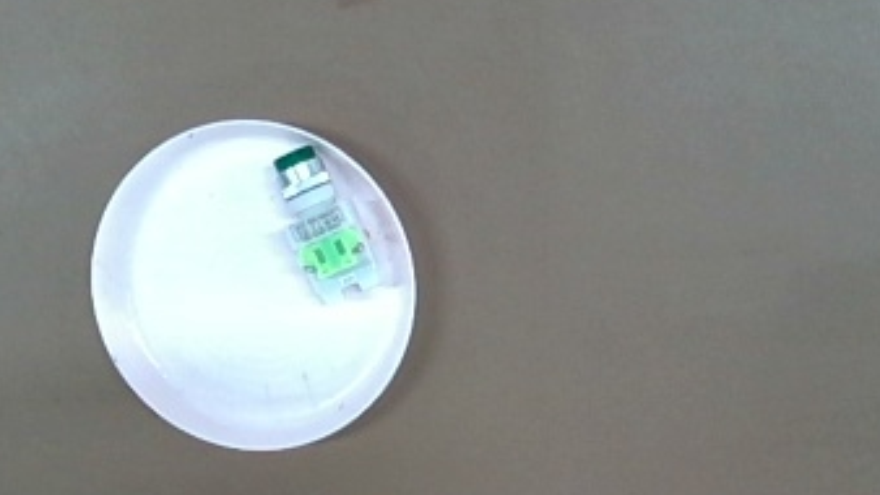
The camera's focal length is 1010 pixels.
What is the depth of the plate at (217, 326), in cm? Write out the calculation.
True size ≈ 18.4 cm
Opposite edges: (253, 121), (253, 449)
Size in the image = 449 − 121 = 328 px
Distance from the camera = focal length × true size ÷ size in the image = 1010 × 18.4 ÷ 328 = 56.7 cm
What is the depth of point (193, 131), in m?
0.546
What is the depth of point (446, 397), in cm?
57.9
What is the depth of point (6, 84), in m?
0.568
